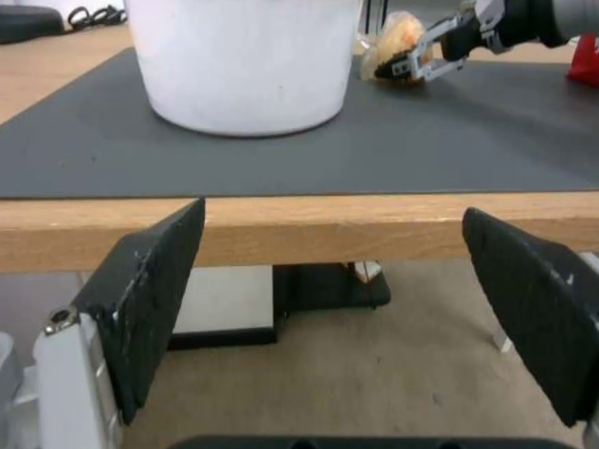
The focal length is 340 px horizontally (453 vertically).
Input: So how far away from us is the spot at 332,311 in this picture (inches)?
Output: Around 51.4 in.
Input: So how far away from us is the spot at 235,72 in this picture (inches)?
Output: Around 9.9 in.
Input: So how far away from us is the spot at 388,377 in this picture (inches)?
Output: Around 43.8 in.
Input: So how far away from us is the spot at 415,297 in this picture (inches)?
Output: Around 54.1 in.
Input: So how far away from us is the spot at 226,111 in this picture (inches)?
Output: Around 10.5 in.
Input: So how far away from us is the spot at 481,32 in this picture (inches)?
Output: Around 13.9 in.
